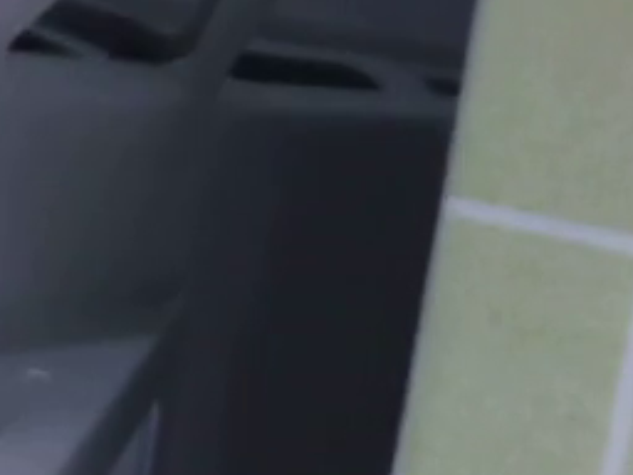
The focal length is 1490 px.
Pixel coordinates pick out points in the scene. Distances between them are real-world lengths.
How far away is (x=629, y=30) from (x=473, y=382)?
0.207 feet

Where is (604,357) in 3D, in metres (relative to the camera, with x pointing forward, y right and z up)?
(0.245, 0.047, -0.020)

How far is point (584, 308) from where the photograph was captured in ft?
0.808

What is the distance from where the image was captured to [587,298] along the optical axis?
0.246 metres

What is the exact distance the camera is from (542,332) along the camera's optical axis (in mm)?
249

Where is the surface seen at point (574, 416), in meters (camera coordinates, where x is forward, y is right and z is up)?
(0.246, 0.043, -0.030)

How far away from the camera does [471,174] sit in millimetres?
259

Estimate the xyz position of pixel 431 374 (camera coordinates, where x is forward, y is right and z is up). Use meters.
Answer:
(0.261, 0.020, -0.024)

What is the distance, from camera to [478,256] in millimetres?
255

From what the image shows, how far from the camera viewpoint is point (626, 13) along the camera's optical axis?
9.70 inches

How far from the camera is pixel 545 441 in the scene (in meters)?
0.248

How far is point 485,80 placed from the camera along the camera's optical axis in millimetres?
260

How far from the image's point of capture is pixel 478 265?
0.255 metres
